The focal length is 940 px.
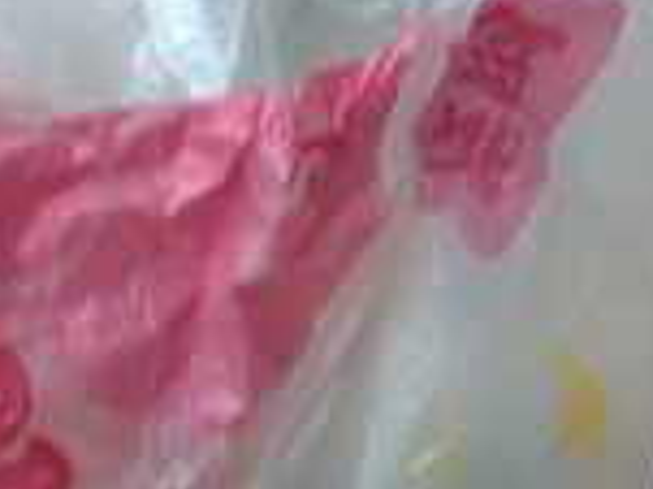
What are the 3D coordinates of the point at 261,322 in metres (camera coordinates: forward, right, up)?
(0.163, -0.012, -0.014)

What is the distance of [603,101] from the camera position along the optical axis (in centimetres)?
19.8

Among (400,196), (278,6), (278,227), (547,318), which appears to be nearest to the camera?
(278,227)

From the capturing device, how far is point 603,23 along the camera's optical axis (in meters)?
0.190

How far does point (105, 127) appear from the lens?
153 mm

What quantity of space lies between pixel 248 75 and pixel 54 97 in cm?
5.6

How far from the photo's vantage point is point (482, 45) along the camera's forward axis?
0.189 m

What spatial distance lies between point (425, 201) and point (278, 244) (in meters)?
0.046

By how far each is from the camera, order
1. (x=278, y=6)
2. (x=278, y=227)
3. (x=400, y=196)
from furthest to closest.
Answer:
1. (x=278, y=6)
2. (x=400, y=196)
3. (x=278, y=227)

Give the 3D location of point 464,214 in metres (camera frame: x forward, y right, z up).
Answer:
(0.194, 0.027, 0.005)

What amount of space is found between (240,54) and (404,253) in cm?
9.6

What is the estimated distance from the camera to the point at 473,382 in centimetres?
19.7

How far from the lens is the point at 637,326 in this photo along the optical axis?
0.704ft

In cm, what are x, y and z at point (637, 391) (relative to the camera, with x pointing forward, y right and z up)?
(21.6, 6.8, -3.3)

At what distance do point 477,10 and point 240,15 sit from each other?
96mm

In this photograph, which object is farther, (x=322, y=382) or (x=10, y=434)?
(x=322, y=382)

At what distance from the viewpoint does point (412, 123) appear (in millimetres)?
174

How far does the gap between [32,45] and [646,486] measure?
0.179 m

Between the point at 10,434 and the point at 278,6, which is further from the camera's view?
the point at 278,6

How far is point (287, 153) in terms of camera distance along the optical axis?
153 millimetres

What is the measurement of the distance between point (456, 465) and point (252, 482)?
44 millimetres

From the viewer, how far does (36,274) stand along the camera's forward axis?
0.153m

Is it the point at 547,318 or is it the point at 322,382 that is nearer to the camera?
the point at 322,382
